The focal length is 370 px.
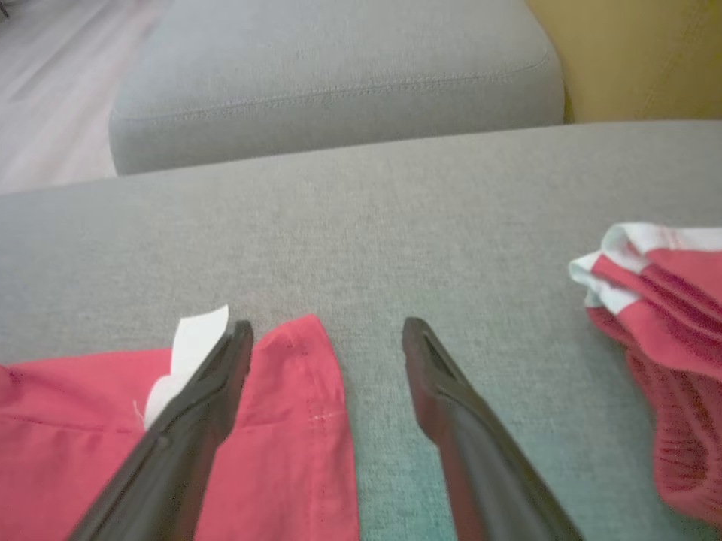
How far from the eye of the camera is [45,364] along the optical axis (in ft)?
0.51

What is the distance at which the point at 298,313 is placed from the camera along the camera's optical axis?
176 mm

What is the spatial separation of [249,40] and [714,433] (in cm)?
52.2

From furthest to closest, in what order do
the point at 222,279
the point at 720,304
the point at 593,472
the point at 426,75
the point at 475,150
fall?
the point at 426,75, the point at 475,150, the point at 222,279, the point at 593,472, the point at 720,304

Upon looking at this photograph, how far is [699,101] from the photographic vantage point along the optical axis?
36.7 centimetres

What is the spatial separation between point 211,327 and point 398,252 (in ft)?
0.34

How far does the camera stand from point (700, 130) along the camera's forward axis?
29.3cm

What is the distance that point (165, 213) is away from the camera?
0.24m

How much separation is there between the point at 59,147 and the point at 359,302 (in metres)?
1.30

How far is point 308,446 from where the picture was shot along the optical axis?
0.13 metres

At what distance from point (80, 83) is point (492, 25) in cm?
151.0

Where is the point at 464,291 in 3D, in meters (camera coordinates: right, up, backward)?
(0.049, -0.010, -0.183)

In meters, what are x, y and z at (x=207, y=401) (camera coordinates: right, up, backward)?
(-0.033, -0.028, -0.074)

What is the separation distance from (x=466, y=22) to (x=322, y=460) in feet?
1.62

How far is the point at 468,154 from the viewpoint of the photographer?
27.1cm

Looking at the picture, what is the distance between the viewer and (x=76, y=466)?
0.13 metres

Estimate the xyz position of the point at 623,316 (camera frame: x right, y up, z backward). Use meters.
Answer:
(0.088, -0.016, -0.132)

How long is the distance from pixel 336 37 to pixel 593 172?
32.4cm

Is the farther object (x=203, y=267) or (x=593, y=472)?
(x=203, y=267)

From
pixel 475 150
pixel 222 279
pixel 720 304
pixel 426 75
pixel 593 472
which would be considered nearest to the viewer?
pixel 720 304

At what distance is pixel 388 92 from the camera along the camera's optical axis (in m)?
0.41

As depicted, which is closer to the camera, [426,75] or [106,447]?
[106,447]

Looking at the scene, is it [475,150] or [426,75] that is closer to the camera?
[475,150]
